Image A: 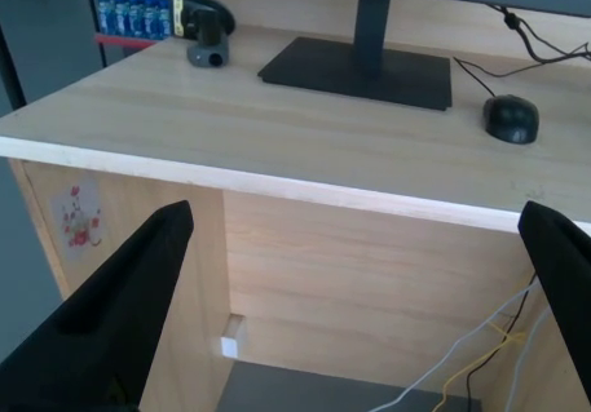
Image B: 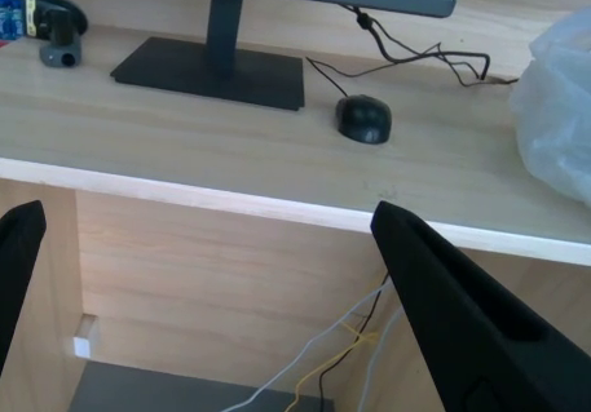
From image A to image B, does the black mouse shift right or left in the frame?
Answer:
left
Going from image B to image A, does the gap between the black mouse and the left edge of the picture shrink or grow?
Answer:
grow
